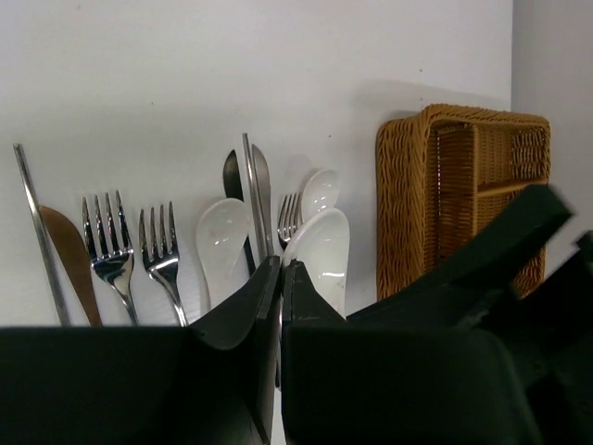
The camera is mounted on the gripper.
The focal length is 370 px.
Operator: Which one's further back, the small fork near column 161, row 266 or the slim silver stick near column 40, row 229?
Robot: the small fork
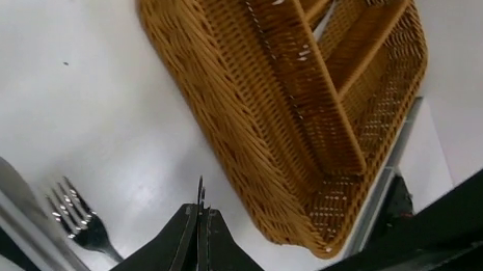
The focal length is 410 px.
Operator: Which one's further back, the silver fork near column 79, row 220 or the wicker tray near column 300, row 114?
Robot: the wicker tray
